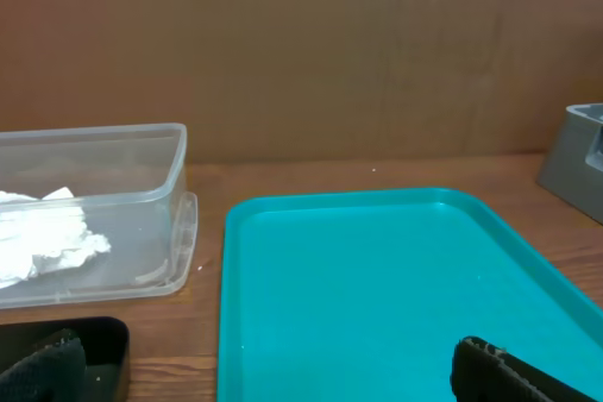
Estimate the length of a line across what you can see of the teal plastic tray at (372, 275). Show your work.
Physical size: about 30.4 cm
Edges: (221, 308), (598, 308)
Size in the image = 598 - 221 = 377 px
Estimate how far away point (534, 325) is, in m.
0.31
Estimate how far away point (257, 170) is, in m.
0.59
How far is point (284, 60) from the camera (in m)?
0.54
